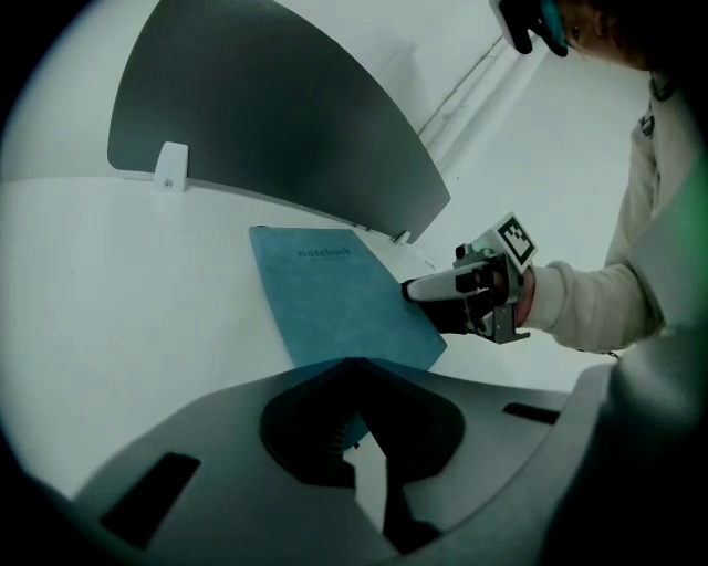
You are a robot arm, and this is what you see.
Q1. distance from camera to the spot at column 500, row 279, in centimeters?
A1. Approximately 15.8 centimeters

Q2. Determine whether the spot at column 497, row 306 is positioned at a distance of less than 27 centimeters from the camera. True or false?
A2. True

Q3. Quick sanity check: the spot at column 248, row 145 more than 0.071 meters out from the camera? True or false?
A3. True

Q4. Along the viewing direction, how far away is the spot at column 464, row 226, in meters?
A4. Approximately 0.681 meters

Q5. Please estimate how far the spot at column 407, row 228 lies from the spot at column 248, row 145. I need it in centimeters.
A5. Approximately 50.9 centimeters

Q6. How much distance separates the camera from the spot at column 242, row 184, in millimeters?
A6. Approximately 201 millimeters

